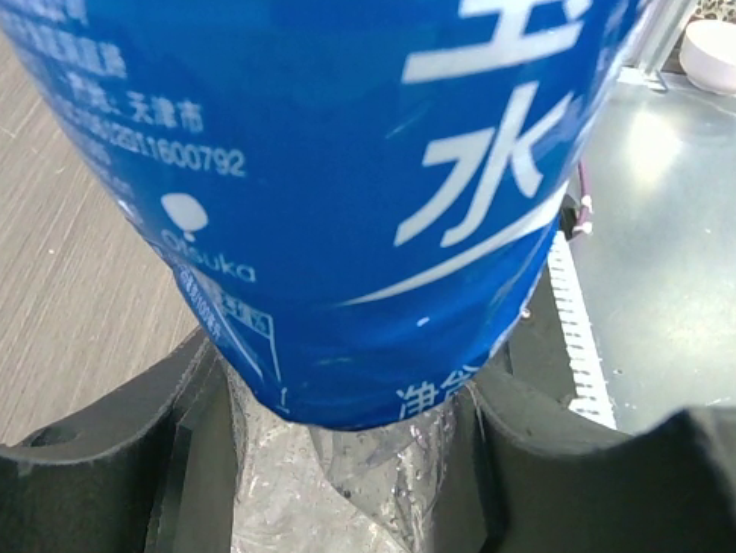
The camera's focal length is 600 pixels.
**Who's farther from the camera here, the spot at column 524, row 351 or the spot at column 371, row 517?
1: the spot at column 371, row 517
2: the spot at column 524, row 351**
2

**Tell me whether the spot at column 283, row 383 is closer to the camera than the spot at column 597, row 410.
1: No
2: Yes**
2

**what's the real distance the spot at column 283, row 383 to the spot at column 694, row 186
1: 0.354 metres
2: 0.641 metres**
2

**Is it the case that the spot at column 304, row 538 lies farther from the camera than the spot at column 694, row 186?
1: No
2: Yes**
1

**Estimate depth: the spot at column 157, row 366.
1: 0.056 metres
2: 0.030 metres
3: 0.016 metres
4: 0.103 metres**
4

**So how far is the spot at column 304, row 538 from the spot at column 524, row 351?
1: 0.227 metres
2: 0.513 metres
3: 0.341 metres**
3

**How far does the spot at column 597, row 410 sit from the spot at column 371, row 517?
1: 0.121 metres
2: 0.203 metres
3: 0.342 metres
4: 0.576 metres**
3

